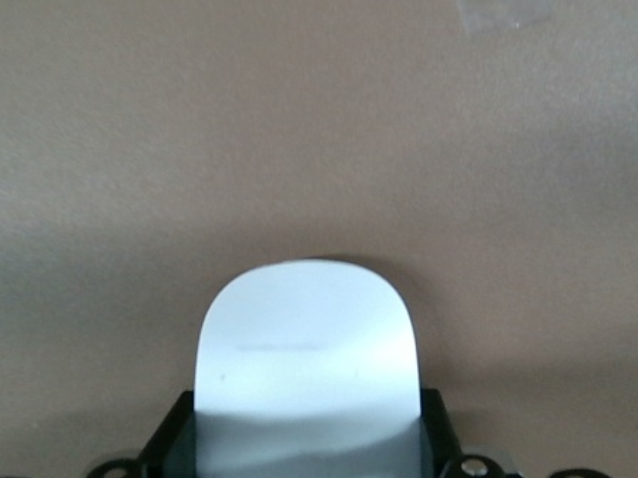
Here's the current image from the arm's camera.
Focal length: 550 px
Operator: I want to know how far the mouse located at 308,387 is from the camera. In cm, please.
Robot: 14.8 centimetres
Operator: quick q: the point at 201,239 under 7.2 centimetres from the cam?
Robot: no
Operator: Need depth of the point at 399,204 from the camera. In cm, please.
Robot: 15.4 centimetres
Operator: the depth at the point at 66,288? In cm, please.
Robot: 16.5 centimetres
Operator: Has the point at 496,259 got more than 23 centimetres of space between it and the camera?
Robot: no
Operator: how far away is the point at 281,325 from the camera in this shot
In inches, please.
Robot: 5.9 inches
